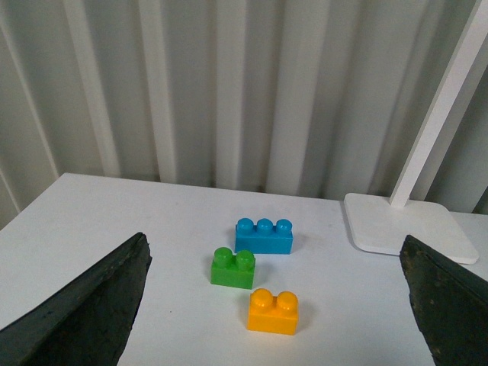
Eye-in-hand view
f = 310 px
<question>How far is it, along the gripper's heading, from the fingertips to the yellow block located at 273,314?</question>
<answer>17.1 cm</answer>
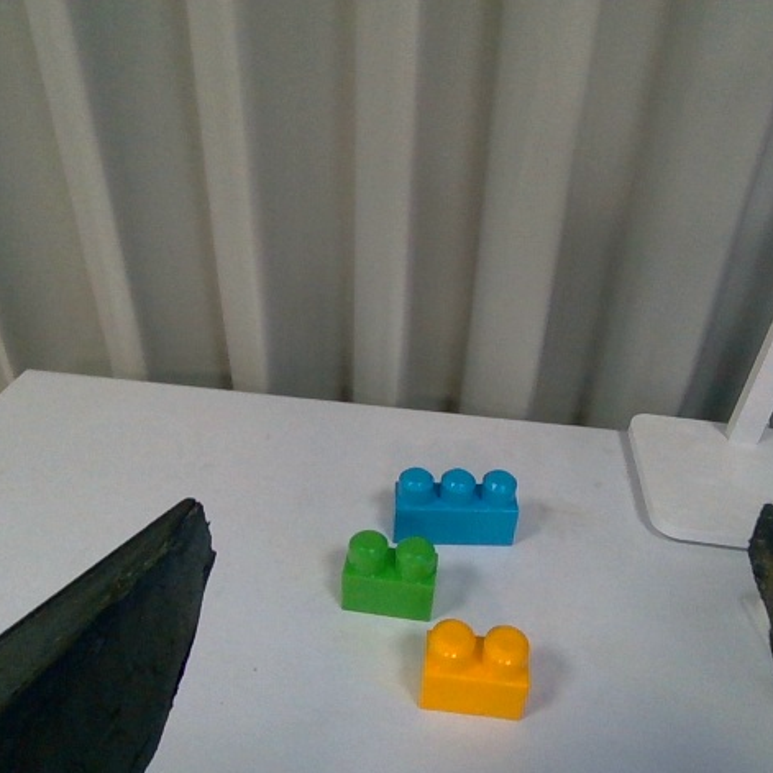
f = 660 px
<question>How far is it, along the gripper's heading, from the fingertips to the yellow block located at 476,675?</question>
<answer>17.1 cm</answer>
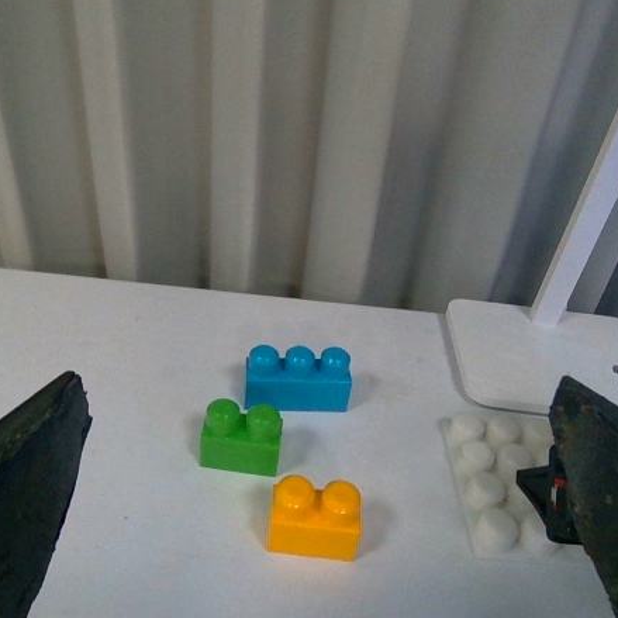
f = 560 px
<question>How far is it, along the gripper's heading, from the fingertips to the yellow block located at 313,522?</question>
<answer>17.1 cm</answer>
